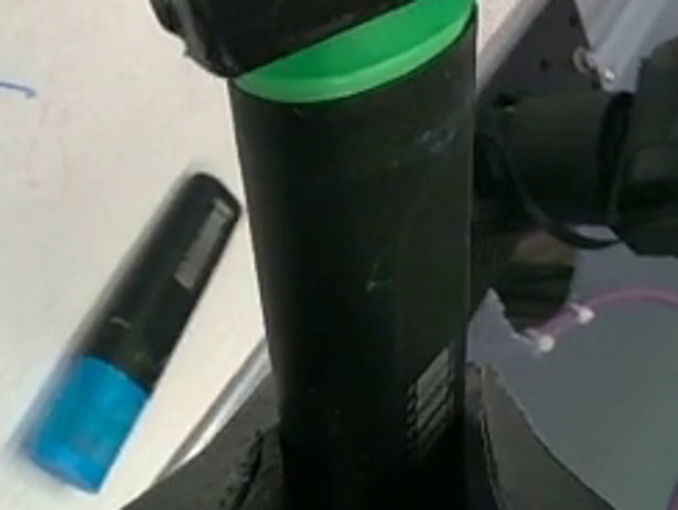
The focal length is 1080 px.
the blue cap located at x=95, y=406_width ... 2.6 centimetres.
the blue cap located at x=95, y=406 observed depth ... 31.8 centimetres.
